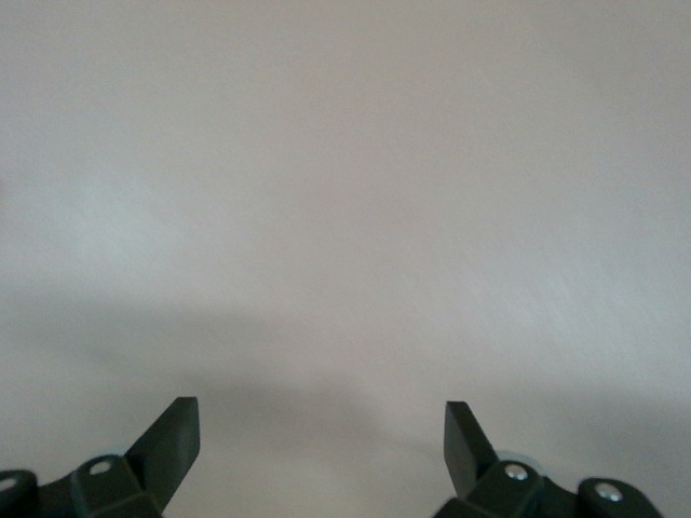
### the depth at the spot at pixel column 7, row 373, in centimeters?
27.8

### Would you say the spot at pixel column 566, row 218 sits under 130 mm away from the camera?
no

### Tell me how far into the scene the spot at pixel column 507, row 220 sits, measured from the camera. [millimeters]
283

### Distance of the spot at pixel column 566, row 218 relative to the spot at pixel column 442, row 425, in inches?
6.4

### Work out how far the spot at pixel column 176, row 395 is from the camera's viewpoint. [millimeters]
274

